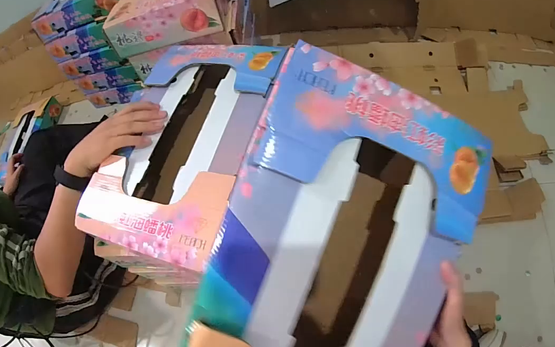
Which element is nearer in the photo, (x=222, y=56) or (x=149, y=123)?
(x=149, y=123)

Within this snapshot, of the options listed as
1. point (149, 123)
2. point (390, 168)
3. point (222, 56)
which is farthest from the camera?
point (222, 56)

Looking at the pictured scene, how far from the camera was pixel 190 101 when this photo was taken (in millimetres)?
638

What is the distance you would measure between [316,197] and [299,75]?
0.113 metres

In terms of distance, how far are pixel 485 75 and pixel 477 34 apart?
0.970ft

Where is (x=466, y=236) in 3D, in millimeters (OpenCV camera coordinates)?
(196, 66, 292)

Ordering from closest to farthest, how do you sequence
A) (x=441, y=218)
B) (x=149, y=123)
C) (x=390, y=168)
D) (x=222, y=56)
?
(x=441, y=218) → (x=390, y=168) → (x=149, y=123) → (x=222, y=56)

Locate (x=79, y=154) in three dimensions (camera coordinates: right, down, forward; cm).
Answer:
(-32.2, -3.1, 45.8)

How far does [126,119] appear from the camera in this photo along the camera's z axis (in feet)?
1.523

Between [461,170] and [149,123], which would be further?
[149,123]

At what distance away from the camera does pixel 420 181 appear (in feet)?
0.989

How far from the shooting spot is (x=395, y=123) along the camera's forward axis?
0.301 metres

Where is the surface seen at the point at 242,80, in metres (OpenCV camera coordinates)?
(-0.057, -0.151, 0.513)

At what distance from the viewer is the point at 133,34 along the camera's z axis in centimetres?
57.5

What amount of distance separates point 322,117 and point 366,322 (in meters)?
0.204

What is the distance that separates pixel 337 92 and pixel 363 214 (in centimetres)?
16.0

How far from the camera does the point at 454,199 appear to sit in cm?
29.8

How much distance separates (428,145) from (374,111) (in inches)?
2.65

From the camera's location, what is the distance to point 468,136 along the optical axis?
311 millimetres

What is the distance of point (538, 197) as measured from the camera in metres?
0.674

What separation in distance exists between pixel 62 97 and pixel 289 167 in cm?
149.9

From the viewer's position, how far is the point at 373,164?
0.384 meters
